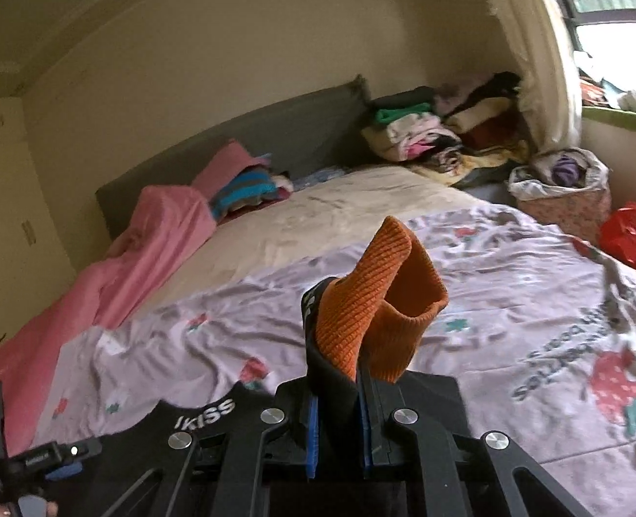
Relative to the camera, the spot at pixel x=209, y=239 sits at a depth of 1.4 m.
For the spot at pixel x=324, y=37 versus the spot at pixel x=109, y=254, closer to the camera is the spot at pixel x=109, y=254.
Going straight from the spot at pixel x=209, y=239 to the spot at pixel x=109, y=254 covers 0.6 m.
